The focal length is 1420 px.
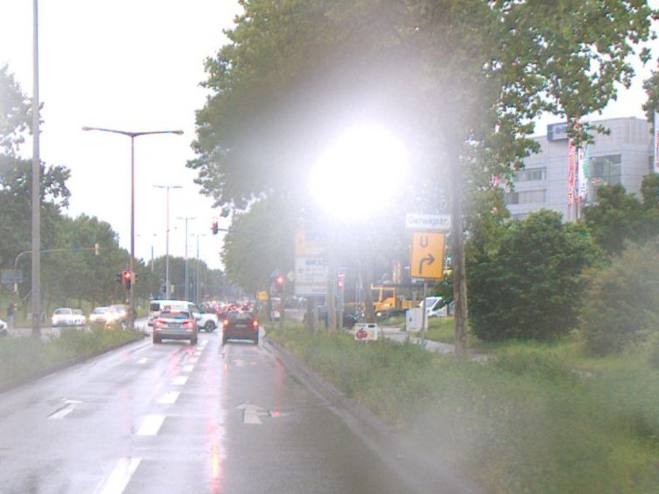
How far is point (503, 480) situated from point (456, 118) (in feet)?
32.8

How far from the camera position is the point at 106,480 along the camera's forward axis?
12576 mm

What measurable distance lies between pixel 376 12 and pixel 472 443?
11.6 m

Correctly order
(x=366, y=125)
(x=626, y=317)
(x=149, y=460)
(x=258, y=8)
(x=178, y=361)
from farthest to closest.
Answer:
(x=178, y=361) > (x=626, y=317) > (x=258, y=8) > (x=366, y=125) > (x=149, y=460)

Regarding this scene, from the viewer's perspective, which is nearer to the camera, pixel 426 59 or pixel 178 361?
pixel 426 59

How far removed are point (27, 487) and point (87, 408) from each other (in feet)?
31.3

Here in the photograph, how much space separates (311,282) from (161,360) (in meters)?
9.24

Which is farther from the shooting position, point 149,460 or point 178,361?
point 178,361

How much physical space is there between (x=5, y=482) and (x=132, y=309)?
61925 mm

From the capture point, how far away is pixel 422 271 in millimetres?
23104

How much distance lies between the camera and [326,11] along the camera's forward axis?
25.0 m

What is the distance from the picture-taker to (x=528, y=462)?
10.7 meters

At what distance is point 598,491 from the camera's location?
33.3 ft

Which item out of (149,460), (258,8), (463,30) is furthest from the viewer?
(258,8)

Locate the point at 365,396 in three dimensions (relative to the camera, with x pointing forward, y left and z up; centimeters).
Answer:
(2284, -57, -229)

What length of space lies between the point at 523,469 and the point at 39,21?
28617 millimetres

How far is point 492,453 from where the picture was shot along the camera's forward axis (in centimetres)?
1206

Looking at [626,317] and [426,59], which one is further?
[626,317]

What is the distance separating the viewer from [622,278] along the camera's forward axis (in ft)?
142

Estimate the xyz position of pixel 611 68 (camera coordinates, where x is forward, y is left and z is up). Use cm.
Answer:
(2371, -462, 279)

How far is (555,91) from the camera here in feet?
85.2

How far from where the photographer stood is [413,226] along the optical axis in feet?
75.8

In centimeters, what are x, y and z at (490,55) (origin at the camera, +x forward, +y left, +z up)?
(2250, -251, 285)
